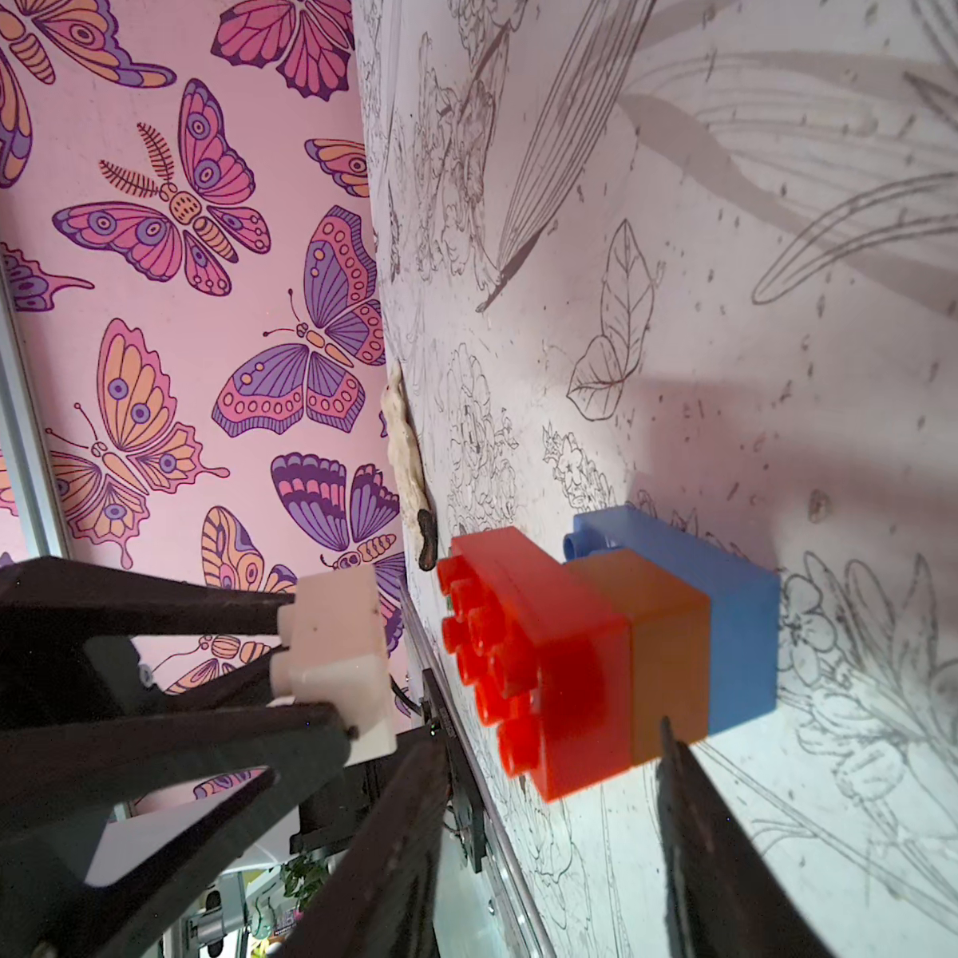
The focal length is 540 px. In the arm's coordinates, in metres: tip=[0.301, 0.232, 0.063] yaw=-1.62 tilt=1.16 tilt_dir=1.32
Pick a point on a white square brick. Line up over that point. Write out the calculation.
White square brick: at (341, 647)
Where the gripper would land: (609, 755)
Offset right in the image ≈ -0.045 m
Offset up in the image ≈ 0.005 m
Image right, in the arm's axes = (cos(yaw), sin(yaw)) = (cos(-1.62), sin(-1.62)) = (-0.049, -0.999)
Image up, in the arm's axes = (-sin(yaw), cos(yaw)) = (0.999, -0.049)
Move = offset right × image right + offset up × image up = -0.045 × (-0.049, -0.999) + 0.005 × (0.999, -0.049) = (0.007, 0.045) m
Goal = tip + move = (0.301, 0.232) + (0.007, 0.045) = (0.308, 0.277) m
Distance to move = √(0.007² + 0.045²) = 0.046 m
Already lined up (within 0.02 m)? 0.046 ≥ 0.02, so no
